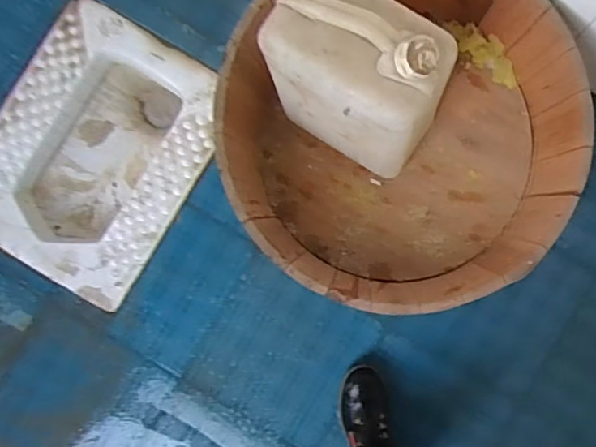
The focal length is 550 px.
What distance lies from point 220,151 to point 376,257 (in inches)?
13.02

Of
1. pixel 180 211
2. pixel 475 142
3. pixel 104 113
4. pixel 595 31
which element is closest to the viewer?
pixel 595 31

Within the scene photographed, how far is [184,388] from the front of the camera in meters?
1.06

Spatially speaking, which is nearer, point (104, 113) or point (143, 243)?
point (143, 243)

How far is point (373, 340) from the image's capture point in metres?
1.04

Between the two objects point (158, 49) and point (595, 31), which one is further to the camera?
point (158, 49)

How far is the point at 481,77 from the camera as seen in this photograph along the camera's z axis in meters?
0.99

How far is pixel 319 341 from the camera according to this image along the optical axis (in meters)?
1.04

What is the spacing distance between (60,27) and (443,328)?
3.142 feet

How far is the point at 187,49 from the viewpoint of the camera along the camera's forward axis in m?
1.11

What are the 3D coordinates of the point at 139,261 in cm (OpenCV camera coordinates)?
(-30.7, 7.6, 110.1)

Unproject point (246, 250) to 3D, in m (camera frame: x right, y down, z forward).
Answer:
(-0.099, 0.053, 1.070)

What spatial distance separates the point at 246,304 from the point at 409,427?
0.40 metres

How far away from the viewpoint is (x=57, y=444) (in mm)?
1115

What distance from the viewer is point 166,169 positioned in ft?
3.62

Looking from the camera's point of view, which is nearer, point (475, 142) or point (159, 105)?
point (475, 142)

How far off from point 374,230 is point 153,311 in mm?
453

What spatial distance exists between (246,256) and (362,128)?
398 mm

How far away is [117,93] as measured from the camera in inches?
48.31

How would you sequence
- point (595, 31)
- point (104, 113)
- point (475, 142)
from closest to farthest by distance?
point (595, 31), point (475, 142), point (104, 113)

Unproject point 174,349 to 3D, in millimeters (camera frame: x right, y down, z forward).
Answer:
(-236, 244, 1071)

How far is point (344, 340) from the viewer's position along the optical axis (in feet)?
3.41

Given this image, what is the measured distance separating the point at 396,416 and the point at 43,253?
0.78 meters
